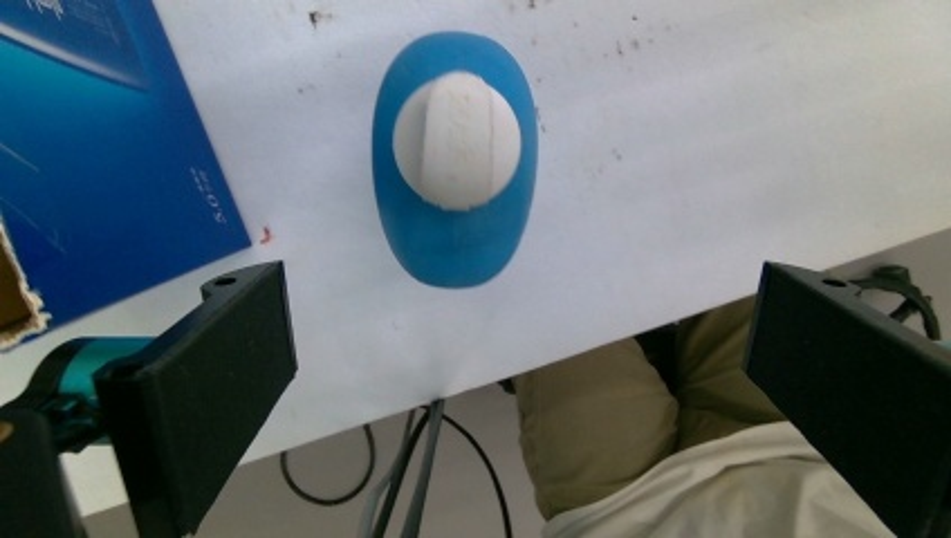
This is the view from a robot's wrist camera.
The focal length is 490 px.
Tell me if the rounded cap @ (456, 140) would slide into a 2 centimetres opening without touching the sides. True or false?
false
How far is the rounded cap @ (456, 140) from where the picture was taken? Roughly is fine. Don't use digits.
twelve centimetres
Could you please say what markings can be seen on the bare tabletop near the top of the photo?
Small dark specks and smudges
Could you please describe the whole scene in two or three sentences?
A blue oval object with a round white top sits on a white table, seen from above between two dark gripper jaws. A blue printed box or sheet with a torn edge lies at the left. Below the table edge there are some cables and part of a person wearing tan trousers and a light top.
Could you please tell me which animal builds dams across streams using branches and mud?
Beavers build dams across streams using branches and mud.
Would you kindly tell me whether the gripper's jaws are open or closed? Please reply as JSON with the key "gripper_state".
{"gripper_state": "open"}
